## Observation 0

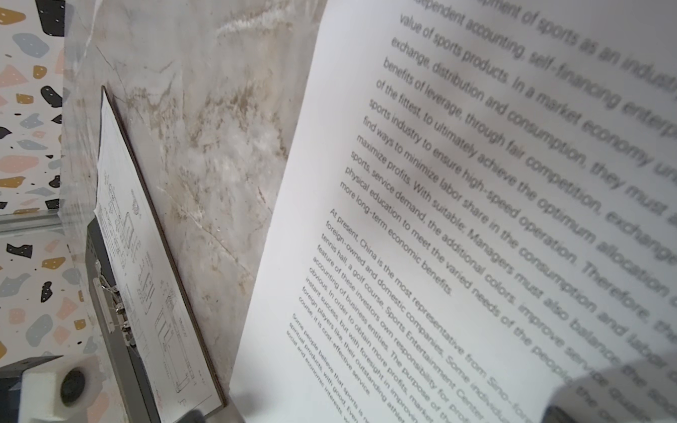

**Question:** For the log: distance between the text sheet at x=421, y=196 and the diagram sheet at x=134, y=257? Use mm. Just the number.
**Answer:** 372

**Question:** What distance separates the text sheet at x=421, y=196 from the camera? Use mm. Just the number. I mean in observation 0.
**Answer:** 109

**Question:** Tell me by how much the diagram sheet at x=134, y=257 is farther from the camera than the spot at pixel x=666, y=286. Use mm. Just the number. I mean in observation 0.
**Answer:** 321

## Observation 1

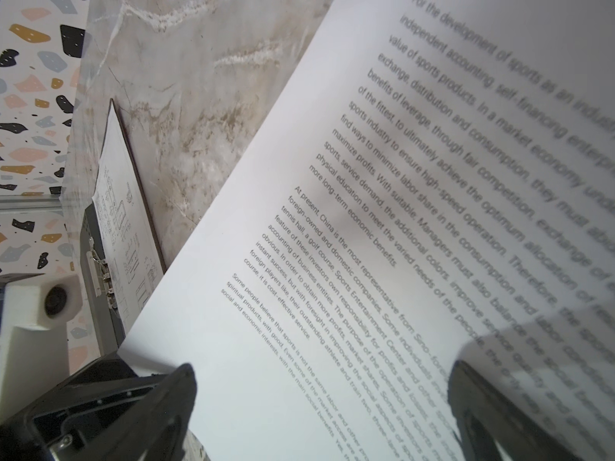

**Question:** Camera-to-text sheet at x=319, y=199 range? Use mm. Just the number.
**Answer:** 127

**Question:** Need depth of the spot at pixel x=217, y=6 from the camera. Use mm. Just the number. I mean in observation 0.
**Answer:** 189

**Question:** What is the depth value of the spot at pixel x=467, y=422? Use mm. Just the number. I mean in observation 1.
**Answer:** 80

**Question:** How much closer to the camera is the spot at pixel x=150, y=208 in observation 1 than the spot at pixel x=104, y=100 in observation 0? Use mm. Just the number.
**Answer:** 80

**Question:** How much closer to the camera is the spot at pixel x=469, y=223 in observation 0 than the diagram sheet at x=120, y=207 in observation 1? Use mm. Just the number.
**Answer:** 264

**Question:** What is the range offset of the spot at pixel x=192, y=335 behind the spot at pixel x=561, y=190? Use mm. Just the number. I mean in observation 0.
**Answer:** 212

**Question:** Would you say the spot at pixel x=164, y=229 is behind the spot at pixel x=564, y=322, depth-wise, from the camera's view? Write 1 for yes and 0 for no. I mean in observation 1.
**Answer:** 1

